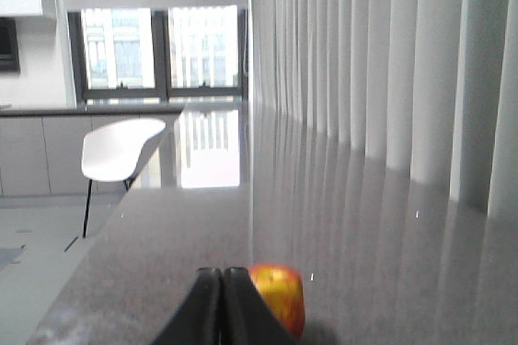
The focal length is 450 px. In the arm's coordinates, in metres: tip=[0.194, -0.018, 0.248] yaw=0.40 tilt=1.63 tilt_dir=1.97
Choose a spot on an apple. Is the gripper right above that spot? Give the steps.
Apple: at (277, 281)
Going straight down, the gripper lands: below the image
Offset right in the image ≈ 0.048 m
Offset up in the image ≈ 0.250 m
Image right, in the arm's axes = (cos(yaw), sin(yaw)) = (cos(0.40), sin(0.40)) = (0.921, 0.389)
Image up, in the arm's axes = (-sin(yaw), cos(yaw)) = (-0.389, 0.921)
Move = offset right × image right + offset up × image up = 0.048 × (0.921, 0.389) + 0.250 × (-0.389, 0.921) = (-0.053, 0.249) m
Goal = tip + move = (0.194, -0.018) + (-0.053, 0.249) = (0.141, 0.231) m
Length of the move = √((-0.053)² + 0.249²) = 0.255 m
Lined up (within 0.02 m)? 0.255 ≥ 0.02, so no
